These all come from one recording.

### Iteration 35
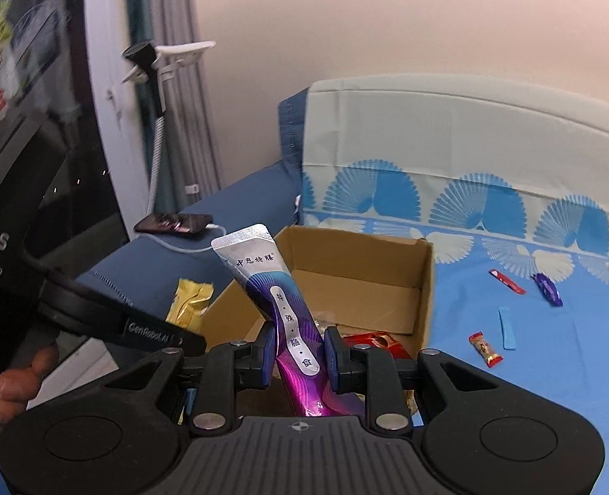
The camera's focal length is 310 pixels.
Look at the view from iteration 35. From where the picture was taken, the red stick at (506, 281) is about 57 centimetres away.
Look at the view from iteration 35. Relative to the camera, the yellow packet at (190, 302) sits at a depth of 22 centimetres.

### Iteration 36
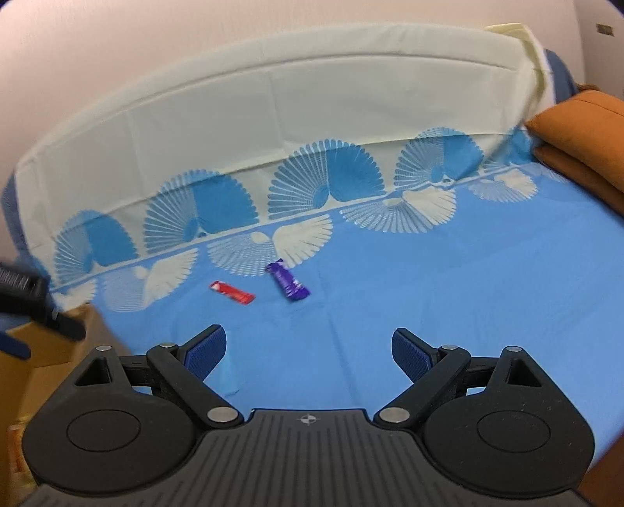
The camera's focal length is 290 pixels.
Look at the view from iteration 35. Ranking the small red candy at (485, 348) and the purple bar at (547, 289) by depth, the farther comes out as the purple bar.
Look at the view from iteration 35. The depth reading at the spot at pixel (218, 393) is 7 centimetres.
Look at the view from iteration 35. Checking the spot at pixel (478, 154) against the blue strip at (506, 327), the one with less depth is the blue strip at (506, 327).
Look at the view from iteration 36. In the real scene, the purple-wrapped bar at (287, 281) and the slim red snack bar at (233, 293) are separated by 11 centimetres, point to point.
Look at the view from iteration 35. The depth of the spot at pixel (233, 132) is 118 centimetres.
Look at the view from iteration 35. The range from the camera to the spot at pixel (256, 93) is 106 centimetres.
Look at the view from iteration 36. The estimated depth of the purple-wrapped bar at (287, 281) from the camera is 45 centimetres.
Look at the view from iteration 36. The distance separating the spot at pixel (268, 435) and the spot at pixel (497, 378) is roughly 6 centimetres.
